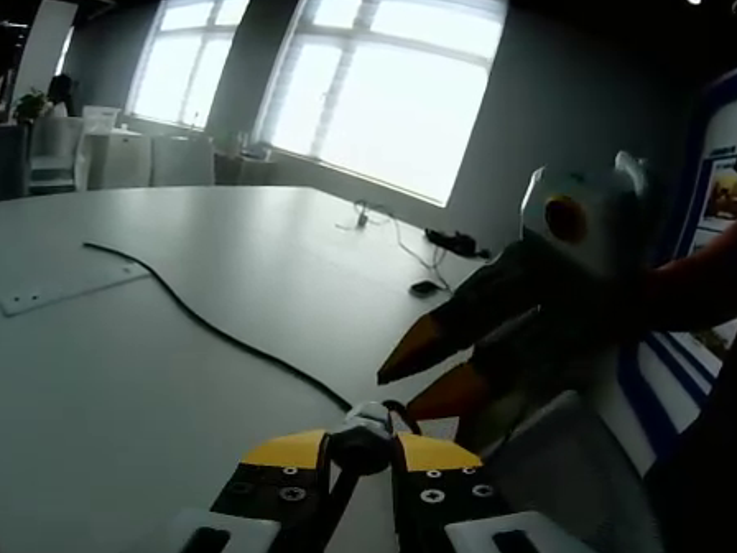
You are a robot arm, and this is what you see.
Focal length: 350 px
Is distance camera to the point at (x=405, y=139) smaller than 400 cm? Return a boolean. true
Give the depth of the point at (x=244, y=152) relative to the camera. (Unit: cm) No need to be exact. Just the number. 262
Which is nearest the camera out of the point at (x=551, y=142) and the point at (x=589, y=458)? point at (x=589, y=458)
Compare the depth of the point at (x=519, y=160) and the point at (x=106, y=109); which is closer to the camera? point at (x=519, y=160)
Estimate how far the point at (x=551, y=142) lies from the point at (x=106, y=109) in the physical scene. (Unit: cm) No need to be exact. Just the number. 394
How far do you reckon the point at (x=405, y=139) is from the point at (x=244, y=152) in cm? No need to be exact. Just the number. 131
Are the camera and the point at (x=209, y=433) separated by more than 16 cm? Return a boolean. true
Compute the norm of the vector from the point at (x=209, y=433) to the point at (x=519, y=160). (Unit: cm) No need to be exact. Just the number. 228
